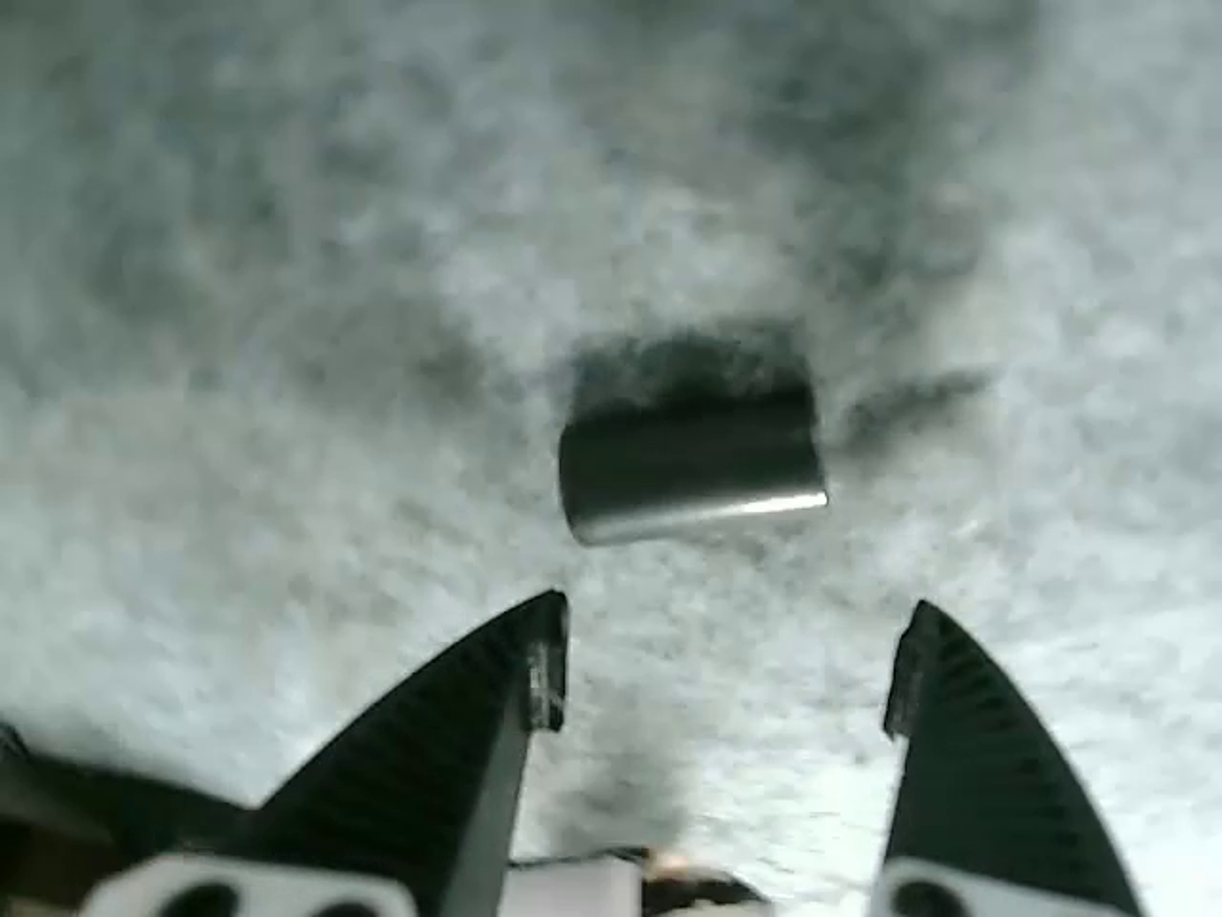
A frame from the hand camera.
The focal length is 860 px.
In the real world, how wide is the dark metal sleeve? No need to be exact.
18 mm

Can you estimate how long the dark metal sleeve is? No need to be exact.
36 mm

